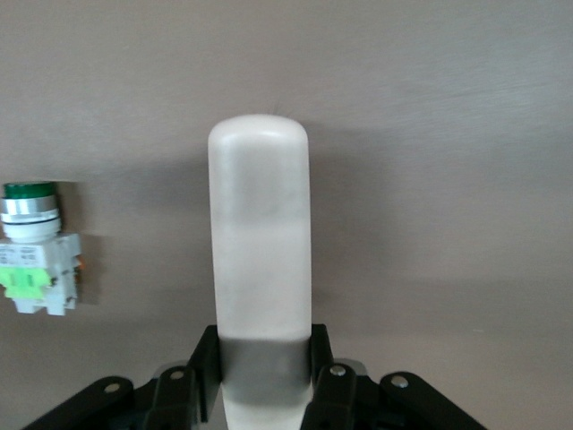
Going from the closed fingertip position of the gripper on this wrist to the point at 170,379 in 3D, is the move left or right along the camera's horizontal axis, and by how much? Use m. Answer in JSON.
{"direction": "left", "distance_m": 0.028}

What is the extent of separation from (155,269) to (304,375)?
0.398ft

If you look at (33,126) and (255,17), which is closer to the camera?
(255,17)

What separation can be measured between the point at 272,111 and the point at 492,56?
11.3 centimetres

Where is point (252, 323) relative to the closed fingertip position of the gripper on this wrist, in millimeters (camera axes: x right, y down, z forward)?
(-4, -17, -25)

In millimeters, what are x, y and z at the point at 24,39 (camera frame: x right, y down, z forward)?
(-152, -102, 198)

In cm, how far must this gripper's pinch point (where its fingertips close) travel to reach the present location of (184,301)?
8.0

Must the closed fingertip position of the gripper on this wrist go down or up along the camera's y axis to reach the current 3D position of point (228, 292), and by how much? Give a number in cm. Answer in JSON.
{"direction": "up", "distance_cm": 2.9}

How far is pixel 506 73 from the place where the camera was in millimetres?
170

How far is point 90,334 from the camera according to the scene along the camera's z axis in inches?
9.31

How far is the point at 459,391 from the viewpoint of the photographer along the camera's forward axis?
0.686 feet

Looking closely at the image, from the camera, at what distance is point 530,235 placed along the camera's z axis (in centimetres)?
18.5

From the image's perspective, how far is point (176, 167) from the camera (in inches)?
7.97

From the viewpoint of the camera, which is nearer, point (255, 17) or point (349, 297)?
point (255, 17)

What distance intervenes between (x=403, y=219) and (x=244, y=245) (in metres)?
0.099

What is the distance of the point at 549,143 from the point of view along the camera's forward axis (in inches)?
6.85

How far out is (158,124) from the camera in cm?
19.8

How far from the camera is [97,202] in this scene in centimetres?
21.4

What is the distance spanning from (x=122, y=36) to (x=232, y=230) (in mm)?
138

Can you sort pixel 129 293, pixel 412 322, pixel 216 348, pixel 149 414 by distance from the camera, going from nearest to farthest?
1. pixel 149 414
2. pixel 216 348
3. pixel 412 322
4. pixel 129 293

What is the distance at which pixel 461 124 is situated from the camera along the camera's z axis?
17.7cm

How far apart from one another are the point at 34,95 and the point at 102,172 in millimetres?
60

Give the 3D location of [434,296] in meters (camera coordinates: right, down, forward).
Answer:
(0.084, 0.046, 0.199)

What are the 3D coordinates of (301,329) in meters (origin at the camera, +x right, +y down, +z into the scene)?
(0.005, 0.047, 0.144)

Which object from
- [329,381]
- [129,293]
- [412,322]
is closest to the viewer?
[329,381]

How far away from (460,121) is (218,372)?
0.167 metres

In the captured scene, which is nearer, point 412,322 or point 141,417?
point 141,417
